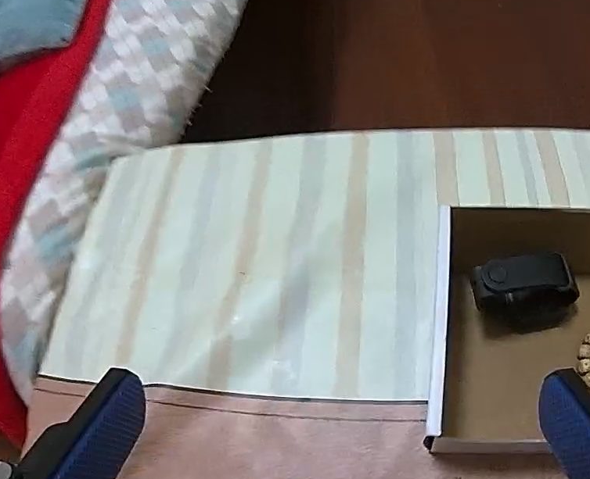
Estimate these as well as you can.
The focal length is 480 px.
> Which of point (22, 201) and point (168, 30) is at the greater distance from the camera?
Point (168, 30).
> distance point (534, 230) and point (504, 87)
0.892 meters.
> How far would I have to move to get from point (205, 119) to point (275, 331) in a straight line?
0.916 meters.
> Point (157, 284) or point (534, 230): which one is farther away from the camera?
Point (157, 284).
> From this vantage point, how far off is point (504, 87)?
0.990 meters.
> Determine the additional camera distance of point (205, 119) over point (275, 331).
0.821 meters.
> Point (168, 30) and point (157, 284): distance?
0.344 meters.
